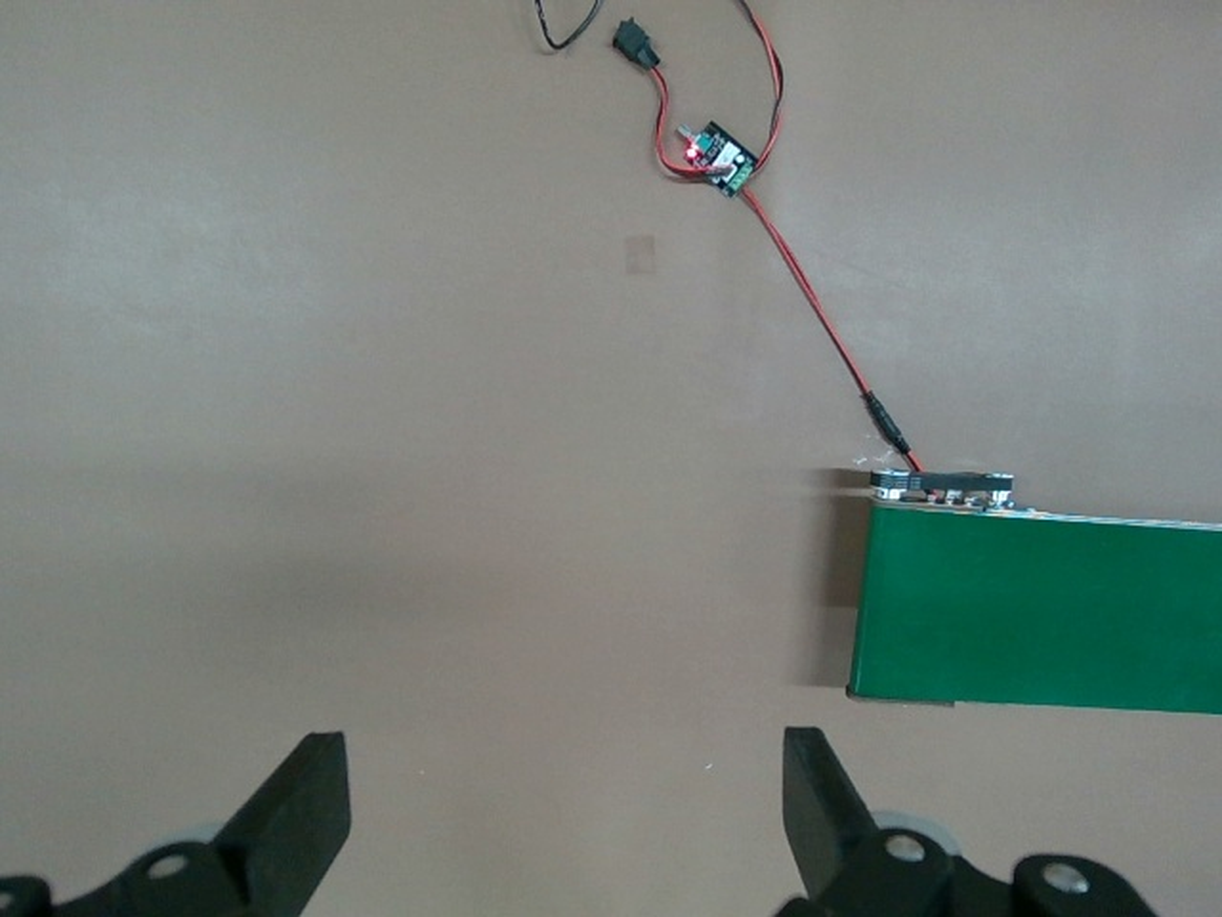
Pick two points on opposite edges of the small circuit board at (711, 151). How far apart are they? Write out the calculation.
Actual span ≈ 6.5 cm
Opposite edges: (682, 127), (746, 181)
Span in the image = √((746 - 682)² + (181 - 127)²) = 84 px
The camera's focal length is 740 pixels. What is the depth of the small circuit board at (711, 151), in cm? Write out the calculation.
Distance from the camera = focal length × actual span / span in the image = 740 × 6.5 / 84 = 57.3 cm
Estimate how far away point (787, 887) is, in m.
0.665
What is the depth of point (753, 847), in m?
0.658
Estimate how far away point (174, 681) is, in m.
0.621
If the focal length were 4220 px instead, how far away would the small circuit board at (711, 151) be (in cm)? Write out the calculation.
Distance from the camera = focal length × actual span / span in the image = 4220 × 6.5 / 84 = 326.5 cm
